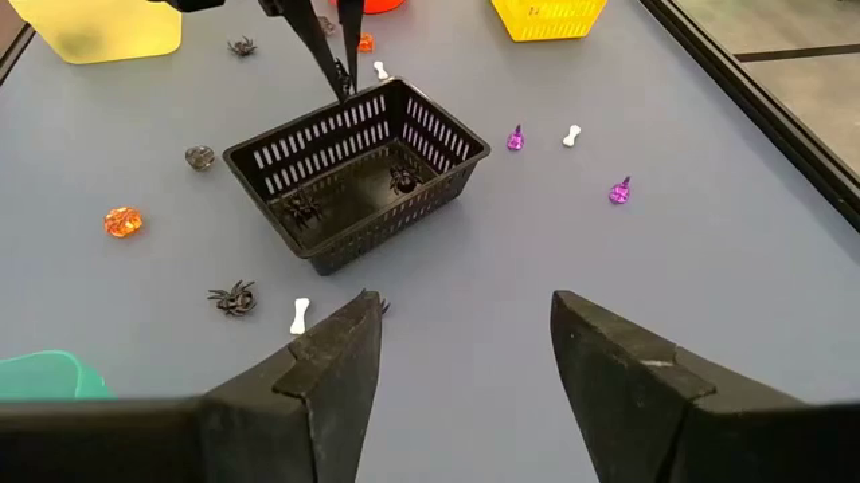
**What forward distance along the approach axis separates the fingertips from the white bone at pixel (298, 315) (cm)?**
15.3 centimetres.

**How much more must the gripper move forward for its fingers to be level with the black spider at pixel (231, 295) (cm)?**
16.4 centimetres.

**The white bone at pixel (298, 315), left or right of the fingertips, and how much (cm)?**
9.3 centimetres to the left.

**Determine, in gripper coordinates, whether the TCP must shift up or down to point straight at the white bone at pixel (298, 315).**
Down.

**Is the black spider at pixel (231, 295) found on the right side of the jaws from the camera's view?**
No.

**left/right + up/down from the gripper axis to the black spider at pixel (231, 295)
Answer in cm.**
14.0 centimetres to the left, 8.2 centimetres down.

